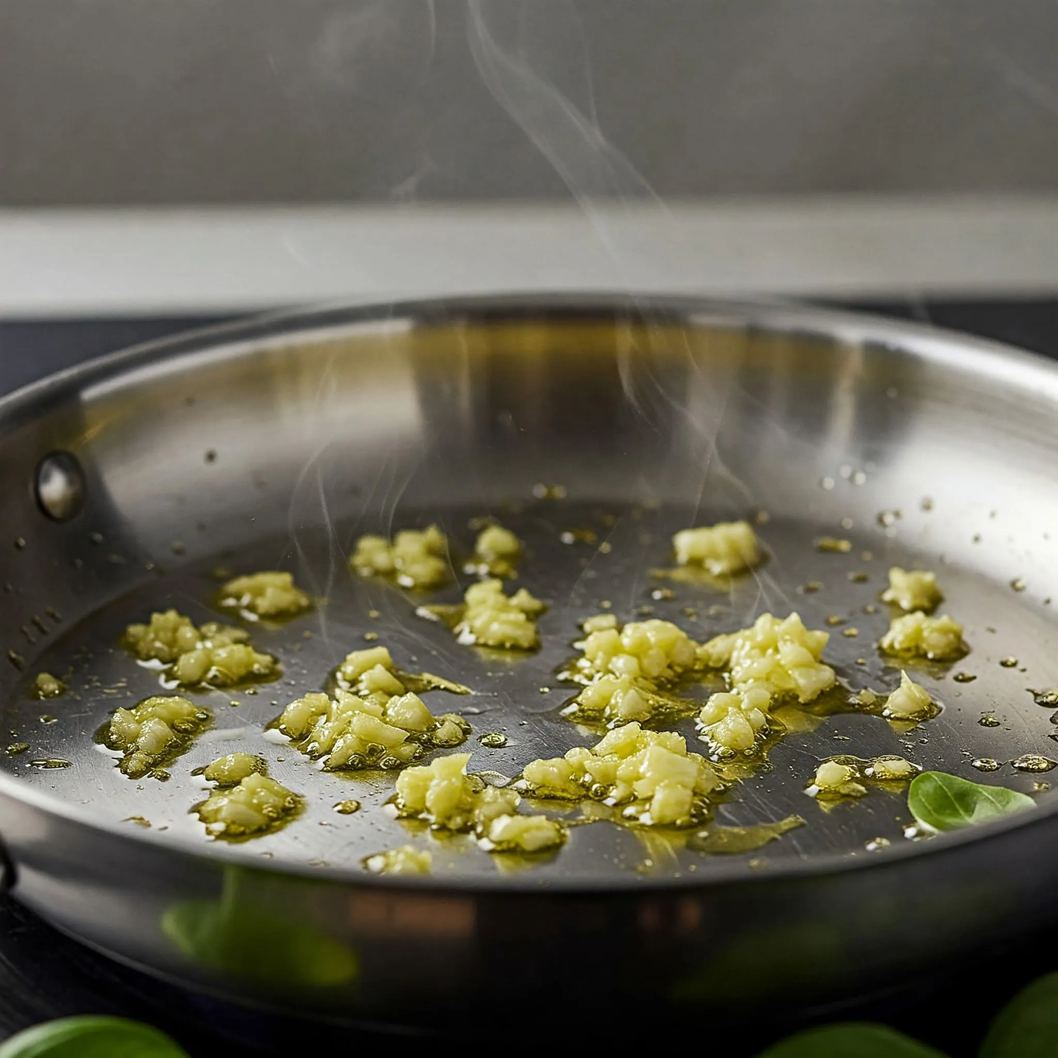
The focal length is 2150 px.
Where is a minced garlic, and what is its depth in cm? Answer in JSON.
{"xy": [629, 776], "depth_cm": 39.4}
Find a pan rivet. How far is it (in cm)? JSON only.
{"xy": [60, 486], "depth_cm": 48.6}
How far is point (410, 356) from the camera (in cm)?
54.6
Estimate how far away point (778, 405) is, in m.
0.542
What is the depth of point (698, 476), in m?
0.532
